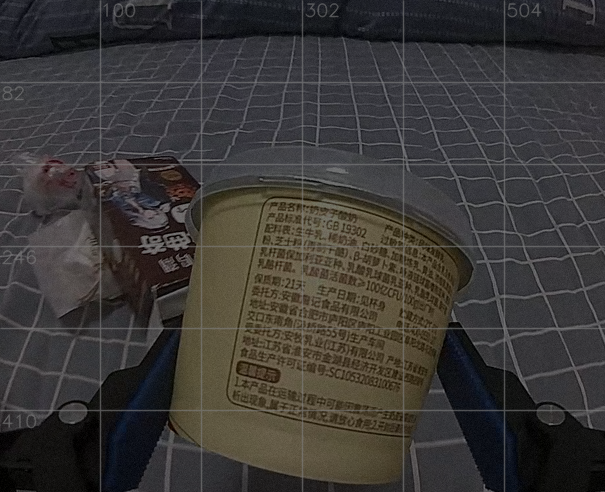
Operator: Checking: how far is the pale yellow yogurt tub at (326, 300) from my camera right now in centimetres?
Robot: 7.7 centimeters
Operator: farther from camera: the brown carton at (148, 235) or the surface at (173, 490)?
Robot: The brown carton at (148, 235)
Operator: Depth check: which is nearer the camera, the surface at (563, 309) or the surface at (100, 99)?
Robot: The surface at (563, 309)
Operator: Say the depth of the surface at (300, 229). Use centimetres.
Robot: 8.0 centimeters
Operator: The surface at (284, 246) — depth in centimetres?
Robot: 8.0 centimeters
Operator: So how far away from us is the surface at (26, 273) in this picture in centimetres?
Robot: 31.6 centimeters
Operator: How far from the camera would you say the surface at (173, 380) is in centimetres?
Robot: 9.0 centimeters
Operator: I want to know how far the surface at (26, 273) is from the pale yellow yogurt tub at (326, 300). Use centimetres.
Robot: 35.5 centimeters
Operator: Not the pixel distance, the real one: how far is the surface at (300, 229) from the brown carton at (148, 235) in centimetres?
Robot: 21.5 centimeters
